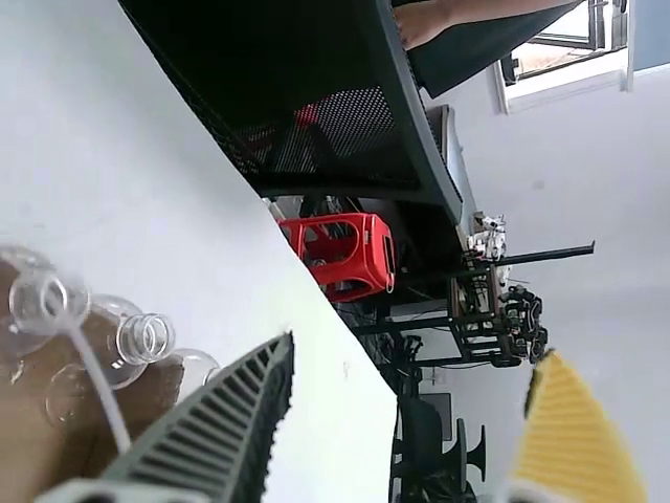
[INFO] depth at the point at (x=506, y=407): 2.48 m
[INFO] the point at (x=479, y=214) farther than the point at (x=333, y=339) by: 1.62 m
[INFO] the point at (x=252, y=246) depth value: 0.46 m
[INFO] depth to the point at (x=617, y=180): 2.19 m
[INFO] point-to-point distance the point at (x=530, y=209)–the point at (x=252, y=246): 2.22 m
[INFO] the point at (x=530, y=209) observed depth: 2.39 m
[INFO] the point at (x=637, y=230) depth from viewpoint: 2.31 m
